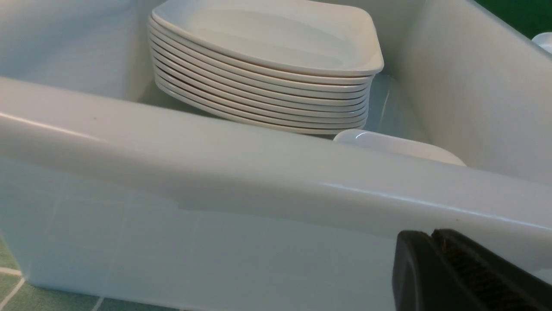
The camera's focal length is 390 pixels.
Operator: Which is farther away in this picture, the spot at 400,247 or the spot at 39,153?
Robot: spot at 39,153
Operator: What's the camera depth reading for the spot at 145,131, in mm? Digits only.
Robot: 138
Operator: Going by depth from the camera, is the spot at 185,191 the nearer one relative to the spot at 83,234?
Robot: Yes.
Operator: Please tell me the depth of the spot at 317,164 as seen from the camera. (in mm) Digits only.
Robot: 142
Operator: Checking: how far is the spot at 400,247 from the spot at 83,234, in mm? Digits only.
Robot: 141
